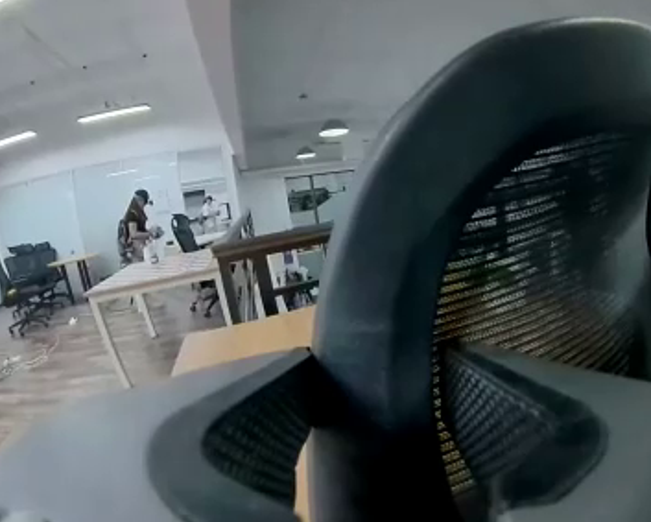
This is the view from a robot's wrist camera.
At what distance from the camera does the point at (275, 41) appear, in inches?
124in
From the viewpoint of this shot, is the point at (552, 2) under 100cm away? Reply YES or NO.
NO
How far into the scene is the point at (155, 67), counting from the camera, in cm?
354cm
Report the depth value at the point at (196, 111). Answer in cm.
454cm
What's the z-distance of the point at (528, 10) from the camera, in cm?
226cm
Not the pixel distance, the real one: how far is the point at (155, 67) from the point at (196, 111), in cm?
110cm
